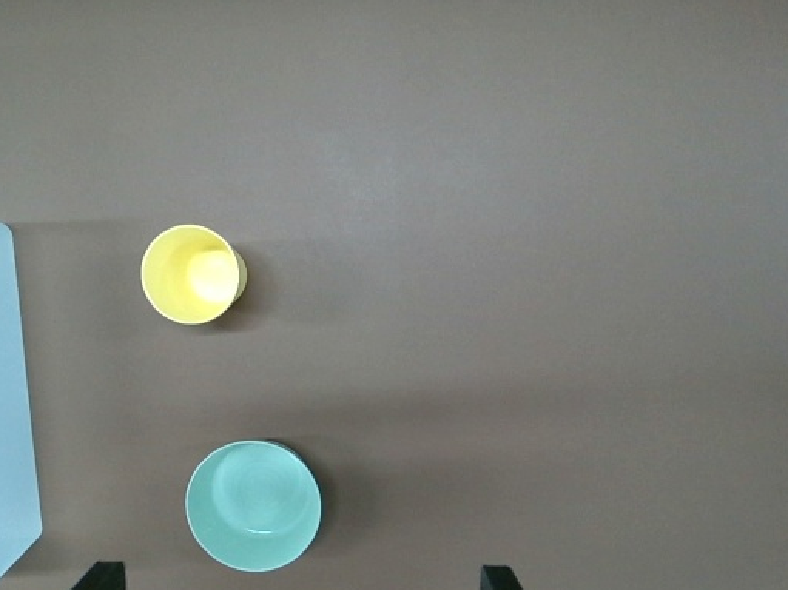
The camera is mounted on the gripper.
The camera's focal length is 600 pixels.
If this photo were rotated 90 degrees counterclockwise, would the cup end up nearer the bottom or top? bottom
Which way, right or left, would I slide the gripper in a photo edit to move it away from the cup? right
